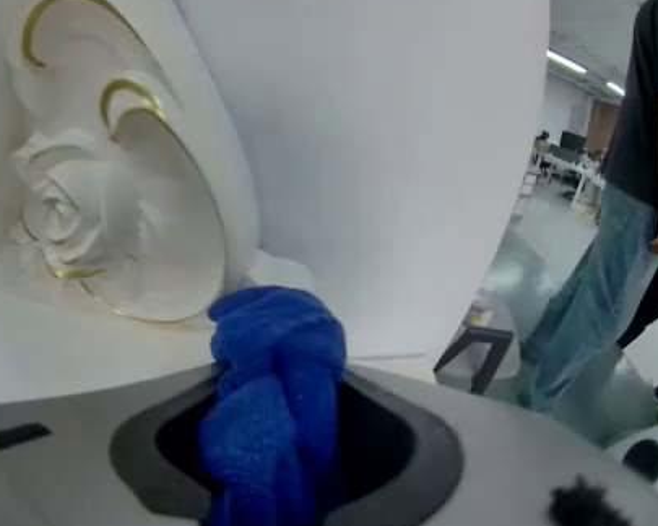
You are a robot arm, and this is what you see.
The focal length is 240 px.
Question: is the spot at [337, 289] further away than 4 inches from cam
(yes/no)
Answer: yes

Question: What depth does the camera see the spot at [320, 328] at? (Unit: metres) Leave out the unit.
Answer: 0.087

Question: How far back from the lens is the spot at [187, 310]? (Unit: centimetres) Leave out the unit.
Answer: 12.6

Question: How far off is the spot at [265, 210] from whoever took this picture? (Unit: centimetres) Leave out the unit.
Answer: 14.0

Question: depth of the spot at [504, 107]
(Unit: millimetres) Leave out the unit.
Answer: 110

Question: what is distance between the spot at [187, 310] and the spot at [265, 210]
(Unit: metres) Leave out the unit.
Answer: 0.075

